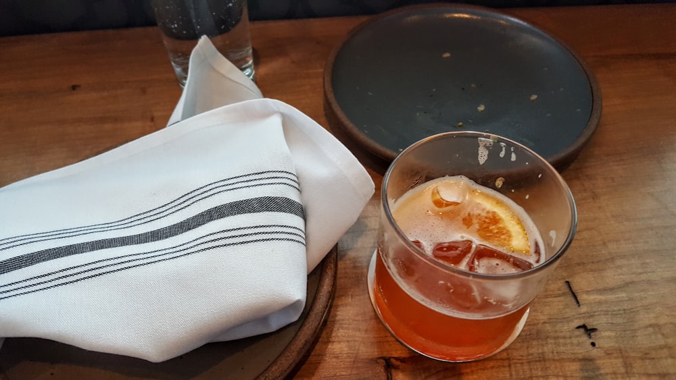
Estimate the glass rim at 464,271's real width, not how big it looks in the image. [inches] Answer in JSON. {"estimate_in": 3.2}
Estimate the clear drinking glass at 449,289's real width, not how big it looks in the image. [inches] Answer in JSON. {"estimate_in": 3.1}
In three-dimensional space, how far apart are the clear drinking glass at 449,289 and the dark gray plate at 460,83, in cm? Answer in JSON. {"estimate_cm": 18.6}
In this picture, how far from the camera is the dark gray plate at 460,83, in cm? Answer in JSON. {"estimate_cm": 46.0}
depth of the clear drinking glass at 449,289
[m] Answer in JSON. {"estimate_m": 0.310}
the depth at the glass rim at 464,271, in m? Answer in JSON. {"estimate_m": 0.296}
